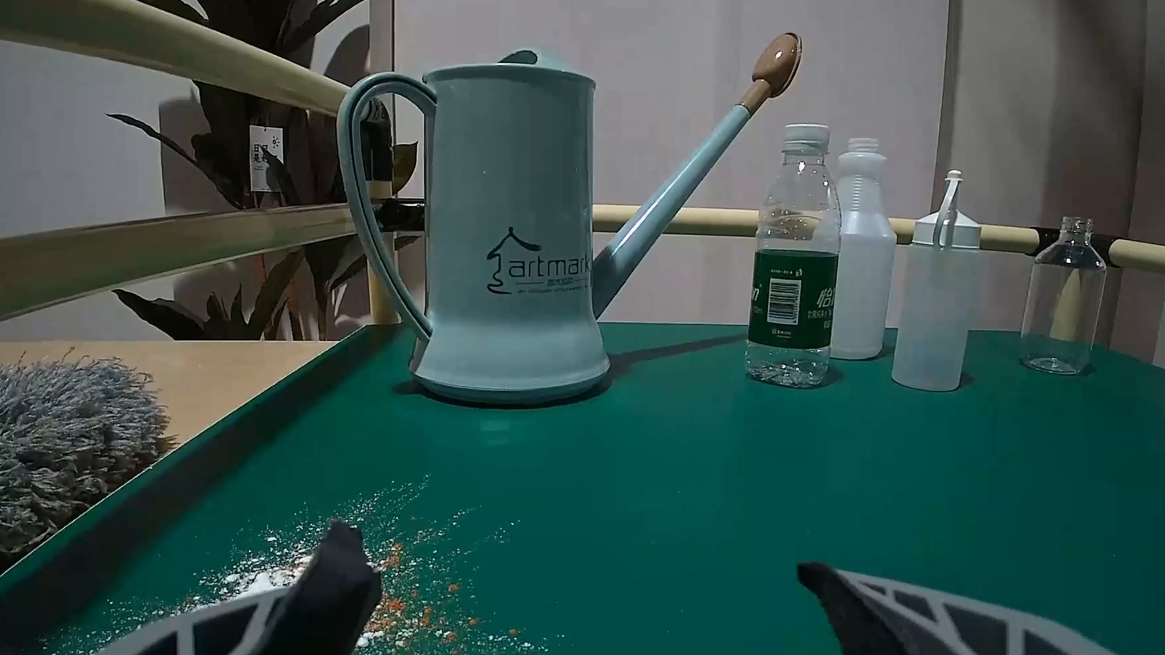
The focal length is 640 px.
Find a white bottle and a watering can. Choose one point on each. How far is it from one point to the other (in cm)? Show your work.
White bottle: at (941, 263), depth: about 44.8 cm
Watering can: at (516, 287), depth: about 39.8 cm
Offset in the image plane: about 29.7 cm
Depth offset = 44.8 - 39.8 = 5.0 cm
Distance = sqrt(offset in the image plane^2 + depth offset^2) = sqrt(29.7^2 + 5.0^2) = 30.1 cm
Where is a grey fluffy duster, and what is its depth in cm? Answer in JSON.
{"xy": [68, 442], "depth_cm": 28.6}
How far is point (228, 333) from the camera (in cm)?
127.2
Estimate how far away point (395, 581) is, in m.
0.22
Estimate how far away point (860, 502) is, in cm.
29.5
